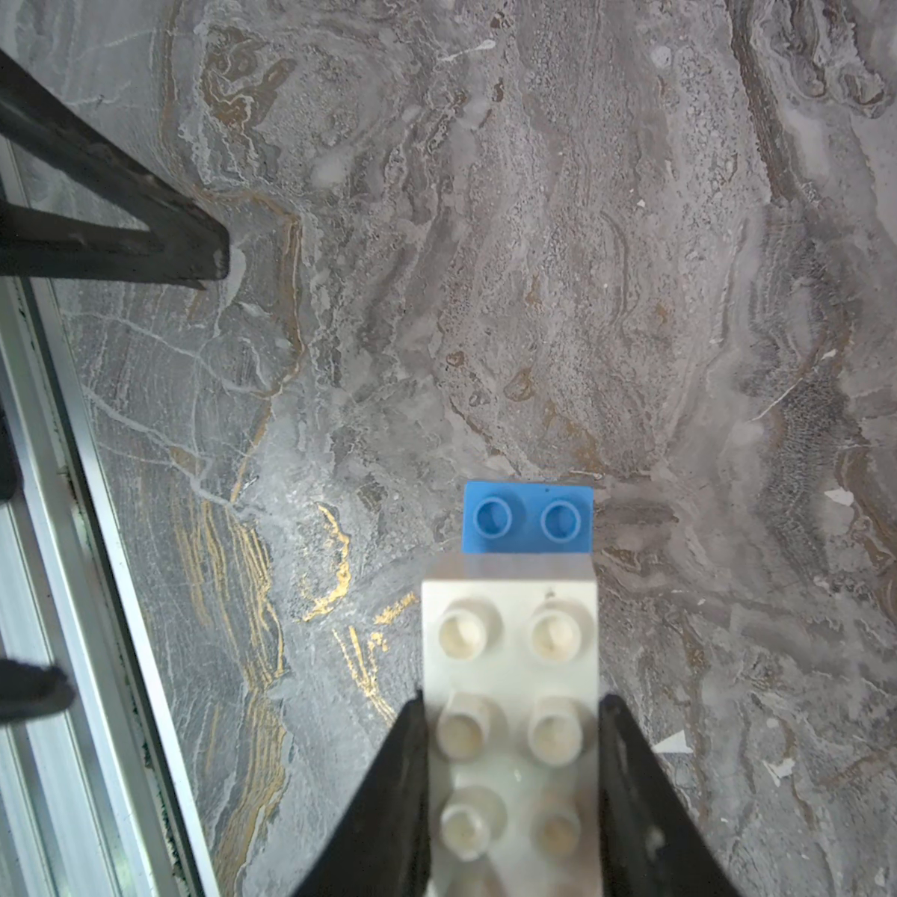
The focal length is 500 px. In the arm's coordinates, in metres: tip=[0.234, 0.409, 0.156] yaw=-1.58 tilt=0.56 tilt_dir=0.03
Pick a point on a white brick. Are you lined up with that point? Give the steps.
White brick: at (510, 613)
Spot straight below the gripper: (519, 729)
Error right in the picture ≈ -0.002 m
Error up in the picture ≈ 0.021 m
Picture right, in the arm's axes = (cos(yaw), sin(yaw)) = (cos(-1.58), sin(-1.58)) = (-0.009, -1.000)
Picture up, in the arm's axes = (-sin(yaw), cos(yaw)) = (1.000, -0.009)
Move = error right * picture right + error up * picture up = -0.002 * (-0.009, -1.000) + 0.021 * (1.000, -0.009) = (0.021, 0.002) m
New position = tip + move = (0.234, 0.409) + (0.021, 0.002) = (0.255, 0.411) m
Distance to move = sqrt(0.021^2 + 0.002^2) = 0.021 m
Lined up (within 0.02 m)? 0.021 >= 0.02, so no
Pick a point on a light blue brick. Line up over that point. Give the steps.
Light blue brick: at (526, 516)
Spot straight below the gripper: (519, 729)
Error right in the picture ≈ 0.001 m
Error up in the picture ≈ 0.037 m
Picture right, in the arm's axes = (cos(yaw), sin(yaw)) = (cos(-1.58), sin(-1.58)) = (-0.009, -1.000)
Picture up, in the arm's axes = (-sin(yaw), cos(yaw)) = (1.000, -0.009)
Move = error right * picture right + error up * picture up = 0.001 * (-0.009, -1.000) + 0.037 * (1.000, -0.009) = (0.037, -0.001) m
New position = tip + move = (0.234, 0.409) + (0.037, -0.001) = (0.271, 0.408) m
Distance to move = sqrt(0.037^2 + (-0.001)^2) = 0.037 m
Lined up before the move (within 0.02 m)? 0.037 >= 0.02, so no
